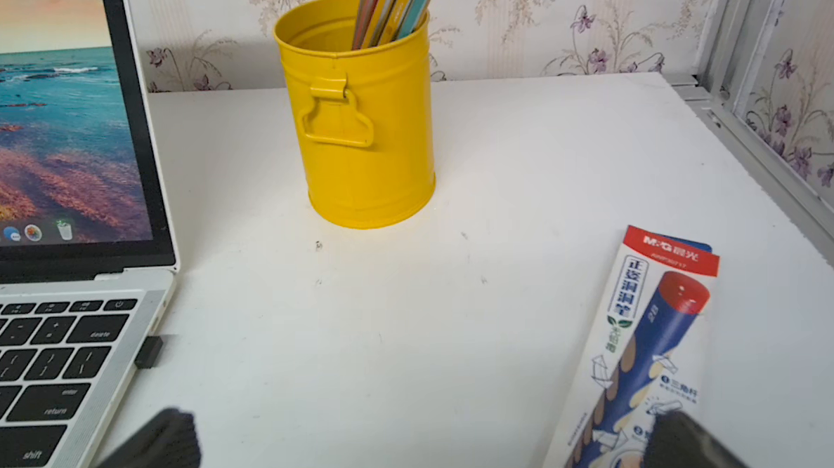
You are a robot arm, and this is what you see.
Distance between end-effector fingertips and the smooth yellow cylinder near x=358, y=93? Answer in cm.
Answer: Approx. 18.1 cm
